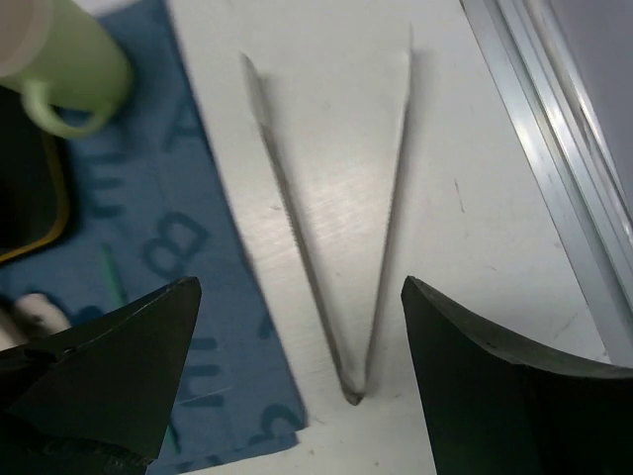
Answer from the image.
[request] tcp to the green mug at (60, 59) along the approach axis, how far
[metres] Answer in a sentence.
[reply] The forward distance from the fingertips along the gripper's axis to the green mug at (60, 59) is 0.186m.
[request] Whether the green mug at (60, 59) is to the gripper's right. Write 1 for yes and 0 for no.
[reply] 0
